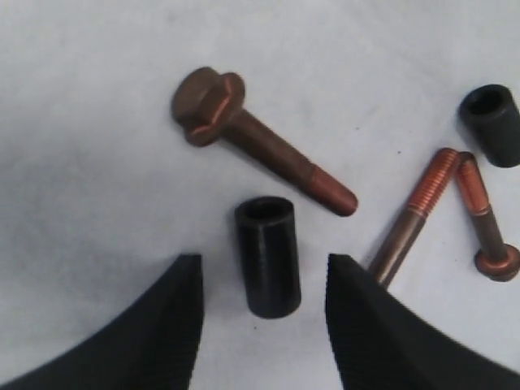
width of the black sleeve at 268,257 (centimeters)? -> Probably around 1.6 centimeters.
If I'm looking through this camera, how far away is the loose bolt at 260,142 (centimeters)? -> I'd say 10.4 centimeters.
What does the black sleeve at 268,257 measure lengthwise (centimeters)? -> Around 3.6 centimeters, longest side.
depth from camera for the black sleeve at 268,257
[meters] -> About 0.111 meters.
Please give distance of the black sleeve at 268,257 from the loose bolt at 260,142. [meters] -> About 0.032 meters, straight-line.
